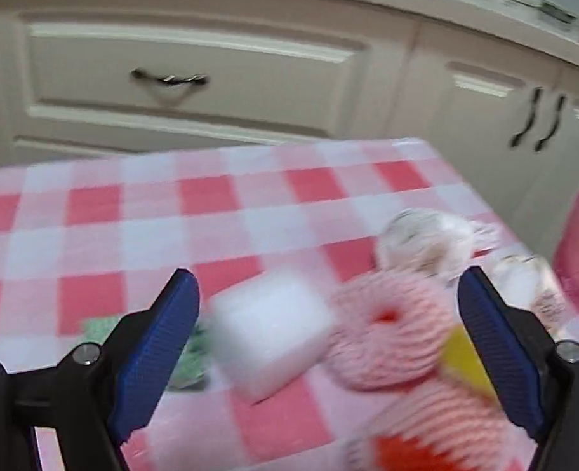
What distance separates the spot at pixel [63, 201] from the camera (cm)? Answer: 34
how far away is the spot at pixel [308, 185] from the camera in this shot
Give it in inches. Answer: 16
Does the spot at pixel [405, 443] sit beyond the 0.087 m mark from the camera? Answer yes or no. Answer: yes
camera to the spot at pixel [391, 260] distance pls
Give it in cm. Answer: 32
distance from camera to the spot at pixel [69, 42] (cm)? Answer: 52
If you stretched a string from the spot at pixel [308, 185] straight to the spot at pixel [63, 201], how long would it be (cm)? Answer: 26
